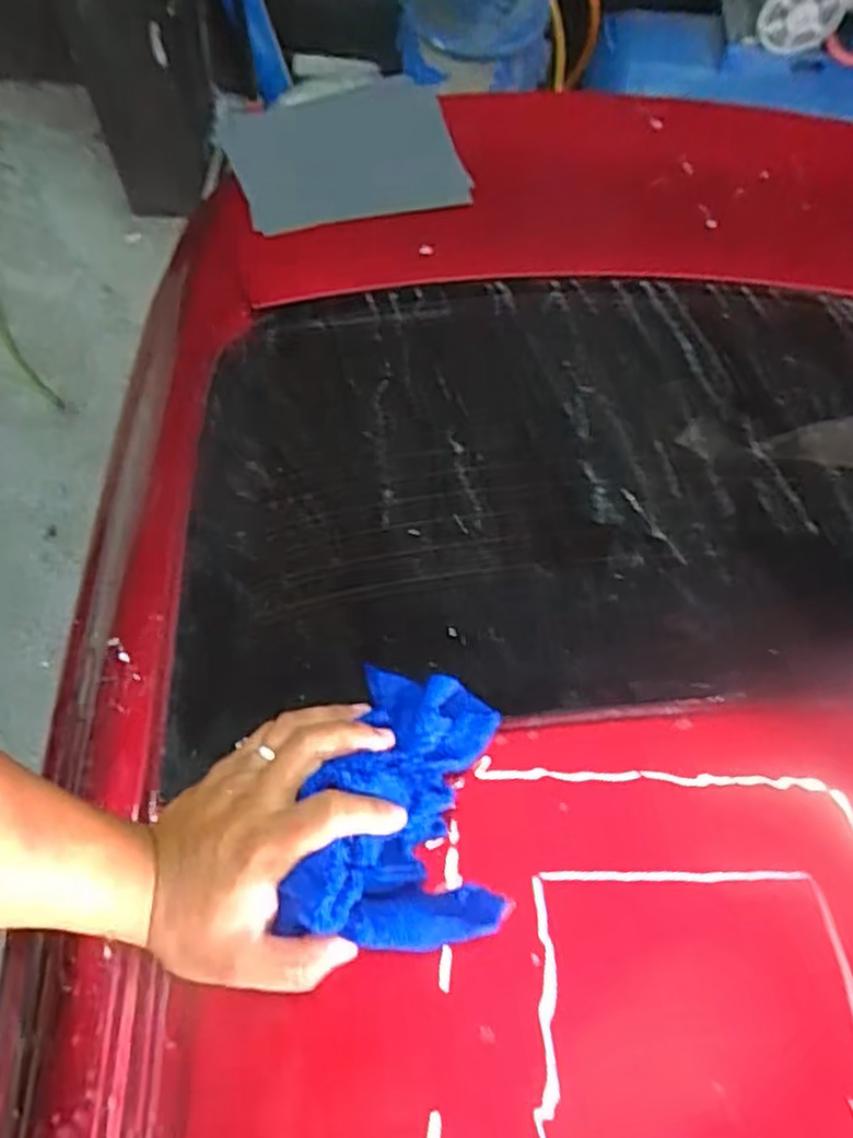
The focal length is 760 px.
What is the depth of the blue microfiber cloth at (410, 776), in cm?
43.4
